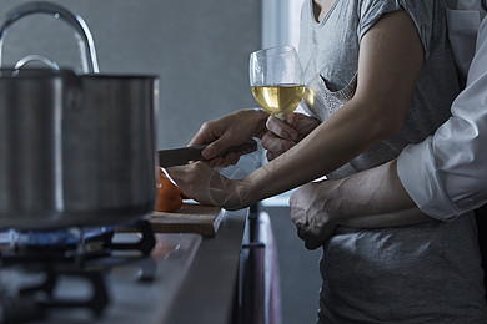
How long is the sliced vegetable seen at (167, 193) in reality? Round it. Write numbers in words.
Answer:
Eight centimetres
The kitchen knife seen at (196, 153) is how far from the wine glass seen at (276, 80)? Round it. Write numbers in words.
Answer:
Twenty-two centimetres
